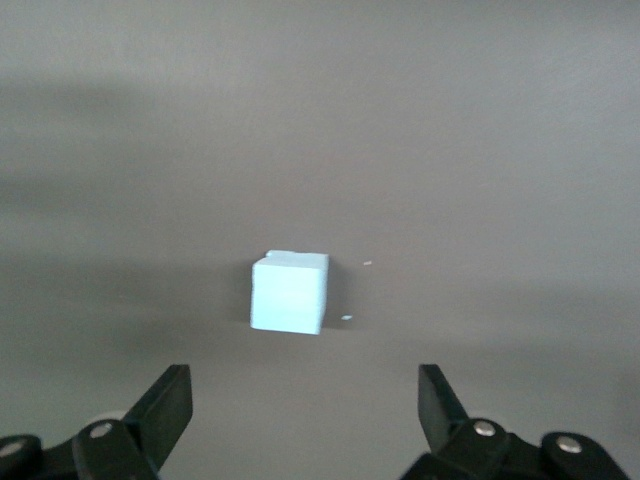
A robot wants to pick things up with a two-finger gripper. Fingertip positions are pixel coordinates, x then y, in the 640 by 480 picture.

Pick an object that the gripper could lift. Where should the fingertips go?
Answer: [[249, 286], [335, 291]]

